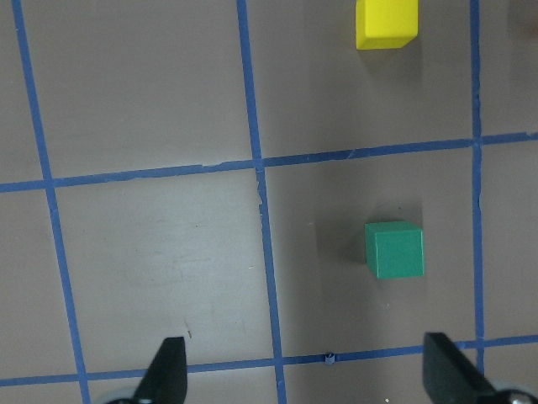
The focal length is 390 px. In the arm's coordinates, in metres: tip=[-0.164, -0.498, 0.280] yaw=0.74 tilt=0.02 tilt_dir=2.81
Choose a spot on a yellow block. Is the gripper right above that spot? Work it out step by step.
Yellow block: at (387, 23)
Spot straight below the gripper: (286, 228)
Offset right in the picture ≈ 0.098 m
Offset up in the picture ≈ 0.203 m
Picture right, in the arm's axes = (cos(yaw), sin(yaw)) = (cos(0.74), sin(0.74)) = (0.738, 0.674)
Picture up, in the arm's axes = (-sin(yaw), cos(yaw)) = (-0.674, 0.738)
Move = offset right × picture right + offset up × picture up = 0.098 × (0.738, 0.674) + 0.203 × (-0.674, 0.738) = (-0.064, 0.216) m
Goal = tip + move = (-0.164, -0.498) + (-0.064, 0.216) = (-0.228, -0.282) m
Distance to move = √((-0.064)² + 0.216²) = 0.225 m
Lined up (within 0.02 m)? 0.225 ≥ 0.02, so no
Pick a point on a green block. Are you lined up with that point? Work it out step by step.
Green block: at (395, 243)
Spot straight below the gripper: (286, 228)
Offset right in the picture ≈ 0.109 m
Offset up in the picture ≈ -0.009 m
Picture right, in the arm's axes = (cos(yaw), sin(yaw)) = (cos(0.74), sin(0.74)) = (0.738, 0.674)
Picture up, in the arm's axes = (-sin(yaw), cos(yaw)) = (-0.674, 0.738)
Move = offset right × picture right + offset up × picture up = 0.109 × (0.738, 0.674) + (-0.009) × (-0.674, 0.738) = (0.087, 0.067) m
Goal = tip + move = (-0.164, -0.498) + (0.087, 0.067) = (-0.077, -0.431) m
Distance to move = √(0.087² + 0.067²) = 0.110 m
Lined up (within 0.02 m)? 0.110 ≥ 0.02, so no
